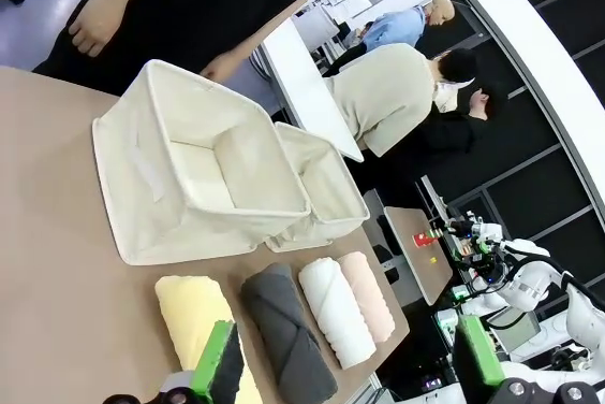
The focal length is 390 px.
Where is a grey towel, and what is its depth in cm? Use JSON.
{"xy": [288, 332], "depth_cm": 52.3}
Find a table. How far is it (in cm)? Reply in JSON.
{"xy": [64, 312], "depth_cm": 30.7}
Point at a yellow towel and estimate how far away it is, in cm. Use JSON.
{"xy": [194, 312], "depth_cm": 39.8}
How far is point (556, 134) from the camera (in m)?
3.804
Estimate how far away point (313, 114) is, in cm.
140.0
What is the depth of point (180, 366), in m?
0.406
